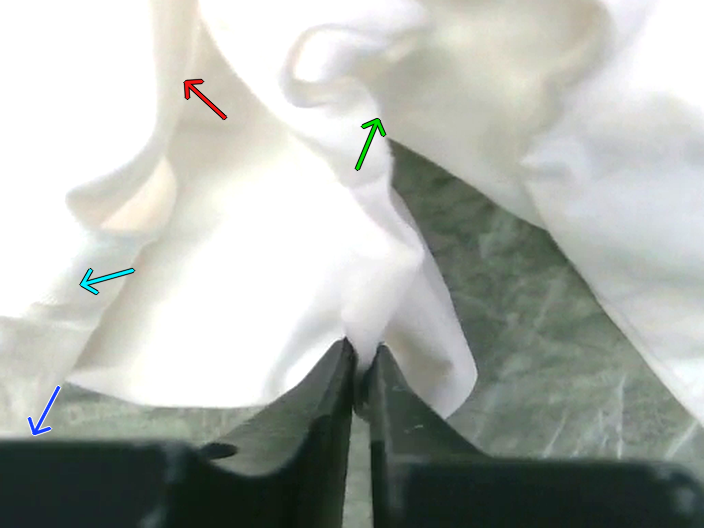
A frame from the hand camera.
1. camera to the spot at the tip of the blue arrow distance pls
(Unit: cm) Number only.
15.7
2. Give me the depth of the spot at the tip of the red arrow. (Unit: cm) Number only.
14.2
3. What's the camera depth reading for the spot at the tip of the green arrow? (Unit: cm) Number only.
12.8
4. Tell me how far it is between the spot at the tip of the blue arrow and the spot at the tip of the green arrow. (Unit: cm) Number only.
13.2
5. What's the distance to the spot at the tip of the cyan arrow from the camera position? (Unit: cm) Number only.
13.8
